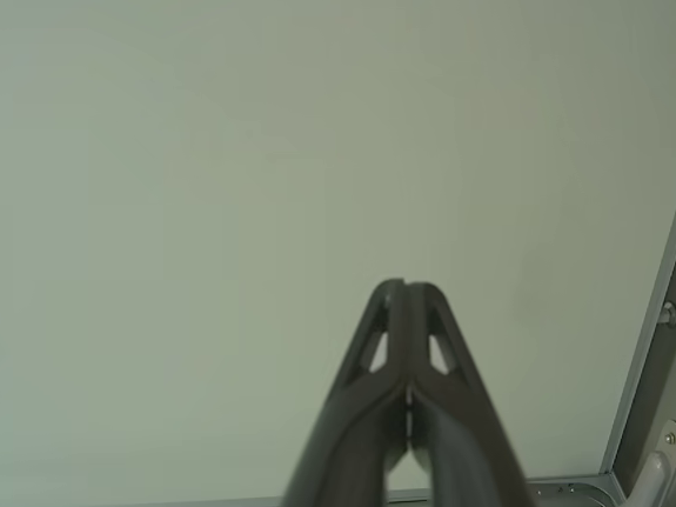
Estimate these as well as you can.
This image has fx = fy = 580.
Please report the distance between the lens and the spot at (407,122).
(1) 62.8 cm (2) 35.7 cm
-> 1
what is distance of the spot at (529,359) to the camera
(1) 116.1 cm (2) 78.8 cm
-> 2
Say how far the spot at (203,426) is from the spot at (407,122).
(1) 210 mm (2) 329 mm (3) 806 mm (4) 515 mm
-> 4
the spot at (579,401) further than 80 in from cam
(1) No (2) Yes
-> 1
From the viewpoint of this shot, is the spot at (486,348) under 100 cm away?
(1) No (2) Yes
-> 2
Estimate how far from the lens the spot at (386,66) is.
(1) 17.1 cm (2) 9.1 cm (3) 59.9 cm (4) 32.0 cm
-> 3
